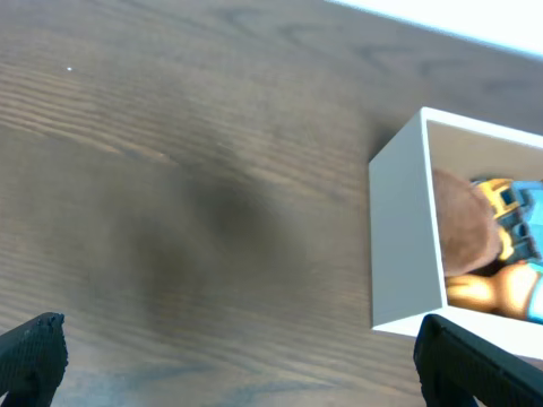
Q1. I'm aiming for the brown plush: left or right from here?
A1. Right

Q2. Camera-to-brown plush range, in centimeters?
A2. 30.5 cm

